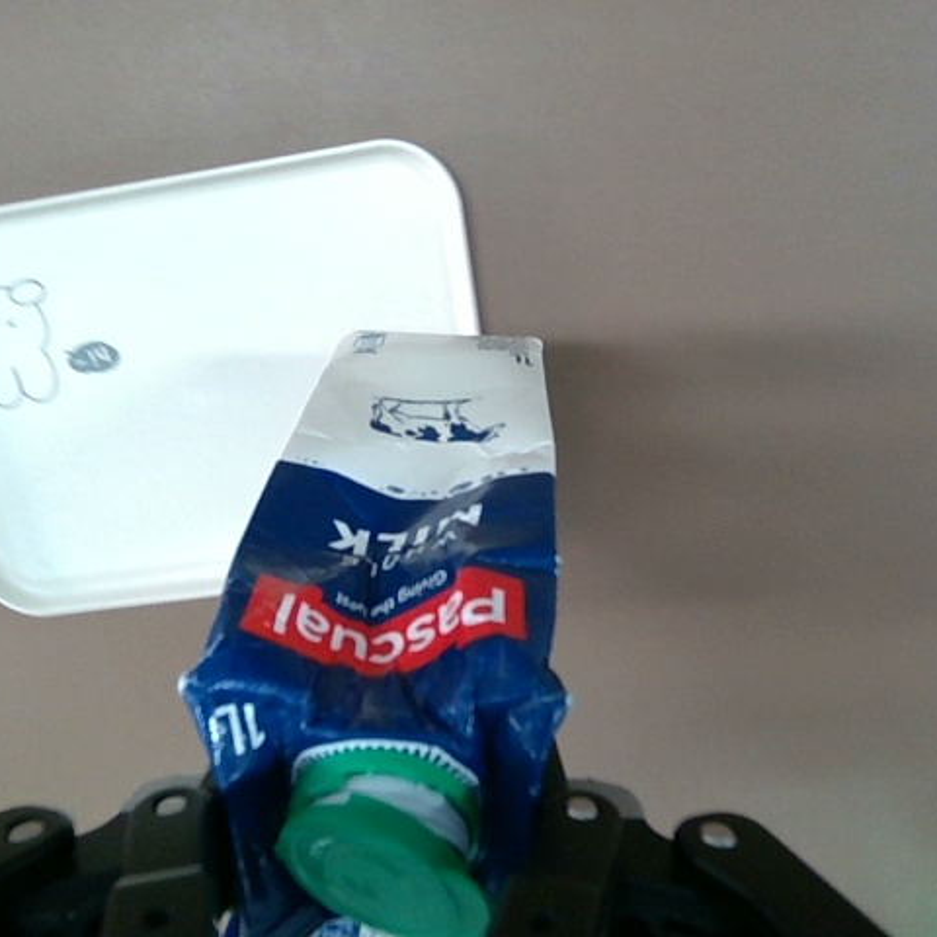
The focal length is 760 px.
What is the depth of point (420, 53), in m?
0.34
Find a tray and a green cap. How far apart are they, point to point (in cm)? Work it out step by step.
Tray: at (106, 356), depth ≈ 39.7 cm
Green cap: at (358, 854), depth ≈ 10.3 cm
Difference in the image plane ≈ 20.4 cm
Depth difference = 39.7 - 10.3 = 29.4 cm
Straight-line distance = sqrt(difference in the image plane^2 + depth difference^2) = sqrt(20.4^2 + 29.4^2) = 35.8 cm
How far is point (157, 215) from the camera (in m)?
0.37
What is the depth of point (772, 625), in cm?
44.0
